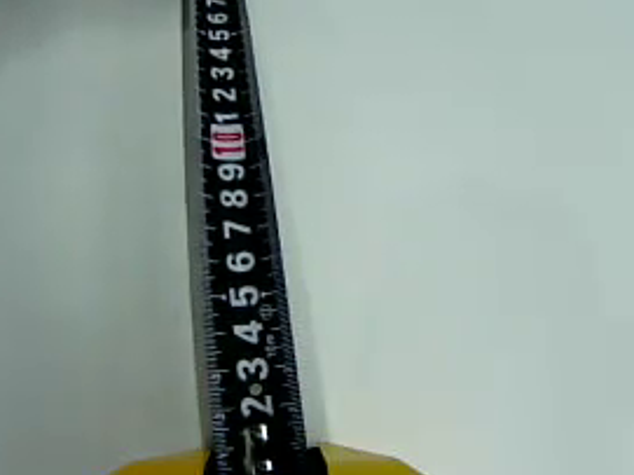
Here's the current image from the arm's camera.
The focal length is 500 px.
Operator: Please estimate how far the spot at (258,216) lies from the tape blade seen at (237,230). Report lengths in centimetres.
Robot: 0.7
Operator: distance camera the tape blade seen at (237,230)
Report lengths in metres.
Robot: 0.134
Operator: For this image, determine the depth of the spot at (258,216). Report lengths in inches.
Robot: 5.4
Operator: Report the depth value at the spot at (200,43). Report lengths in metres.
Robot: 0.156
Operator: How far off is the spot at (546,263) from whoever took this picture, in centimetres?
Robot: 15.6
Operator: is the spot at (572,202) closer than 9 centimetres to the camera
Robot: no
